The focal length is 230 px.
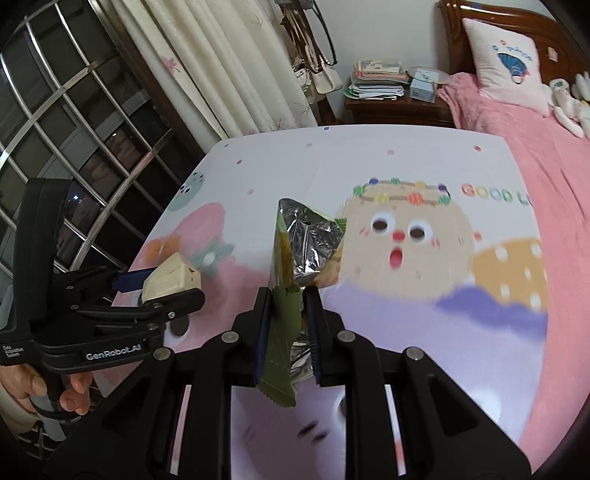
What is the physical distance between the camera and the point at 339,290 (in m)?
0.223

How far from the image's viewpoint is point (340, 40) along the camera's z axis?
2.765 ft

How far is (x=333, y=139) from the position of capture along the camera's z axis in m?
0.385

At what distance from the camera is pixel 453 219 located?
0.214 m

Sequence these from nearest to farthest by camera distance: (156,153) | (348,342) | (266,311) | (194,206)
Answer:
(348,342) → (266,311) → (194,206) → (156,153)

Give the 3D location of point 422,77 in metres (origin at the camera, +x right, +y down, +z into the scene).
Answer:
(0.578, -0.670, 0.685)

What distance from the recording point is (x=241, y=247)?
1.008 feet

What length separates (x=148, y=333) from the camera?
0.103 metres

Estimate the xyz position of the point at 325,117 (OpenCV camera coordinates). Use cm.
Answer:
(20.2, -64.3, 115.3)

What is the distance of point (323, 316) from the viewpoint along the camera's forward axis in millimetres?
84

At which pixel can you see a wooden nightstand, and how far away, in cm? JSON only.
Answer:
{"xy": [398, 107], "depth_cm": 75.1}

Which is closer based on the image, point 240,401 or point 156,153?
point 240,401

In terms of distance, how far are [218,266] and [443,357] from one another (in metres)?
0.291

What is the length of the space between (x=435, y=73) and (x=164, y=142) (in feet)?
3.921

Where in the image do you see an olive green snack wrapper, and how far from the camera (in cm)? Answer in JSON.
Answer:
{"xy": [280, 332], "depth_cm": 9.7}

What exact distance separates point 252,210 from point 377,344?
0.255 meters

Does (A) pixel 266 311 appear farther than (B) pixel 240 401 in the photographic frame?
No

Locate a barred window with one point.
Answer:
(73, 121)

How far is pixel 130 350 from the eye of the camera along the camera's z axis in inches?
3.46

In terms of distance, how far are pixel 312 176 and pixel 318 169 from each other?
0.69 inches
